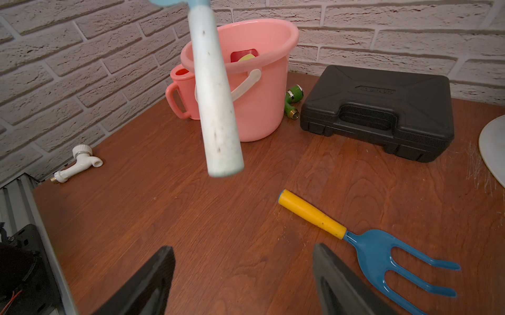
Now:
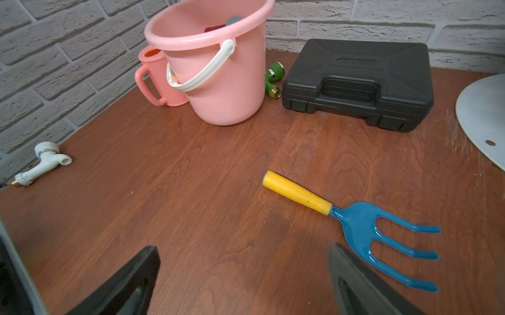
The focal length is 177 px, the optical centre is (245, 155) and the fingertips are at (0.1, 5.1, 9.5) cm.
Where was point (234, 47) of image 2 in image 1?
[260, 75]
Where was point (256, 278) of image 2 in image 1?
[268, 294]
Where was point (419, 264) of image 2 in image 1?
[436, 299]
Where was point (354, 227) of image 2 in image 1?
[368, 254]
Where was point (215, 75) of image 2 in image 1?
[241, 99]
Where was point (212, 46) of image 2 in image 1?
[241, 73]
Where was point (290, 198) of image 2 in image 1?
[305, 218]
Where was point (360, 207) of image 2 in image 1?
[376, 234]
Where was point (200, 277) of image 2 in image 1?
[214, 287]
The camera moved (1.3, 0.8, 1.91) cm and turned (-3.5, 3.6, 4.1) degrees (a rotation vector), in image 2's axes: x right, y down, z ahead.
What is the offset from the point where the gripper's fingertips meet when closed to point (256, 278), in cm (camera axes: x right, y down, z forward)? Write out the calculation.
In image 1: (268, 294)
Lens distortion: small
Corrected for the turn = (268, 294) rotated by (3.5, -3.6, -4.1) degrees = (265, 275)
Parallax in x = 265 - 256 = 9 px, too small to triangulate
Depth ≈ 22.4 cm
Right of the camera ≈ 1.4 cm
Down from the camera ≈ 14.5 cm
Offset = (right, down, depth) - fingertips = (1.4, 14.5, 22.4) - (0.1, 5.1, 9.5) = (1.3, 9.4, 12.9) cm
Would the fingertips close on that exact spot? no
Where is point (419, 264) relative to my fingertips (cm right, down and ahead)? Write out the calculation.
In image 1: (436, 299)
Lens distortion: small
Corrected for the turn = (436, 299) rotated by (3.5, -3.6, -4.1) degrees = (415, 262)
Parallax in x = 415 - 419 = -4 px, too small to triangulate
Depth ≈ 20.4 cm
Right of the camera ≈ 20.2 cm
Down from the camera ≈ 11.7 cm
Offset = (right, down, depth) - fingertips = (20.2, 11.7, 20.4) - (0.1, 5.1, 9.5) = (20.1, 6.6, 10.9) cm
Would the fingertips close on that exact spot? no
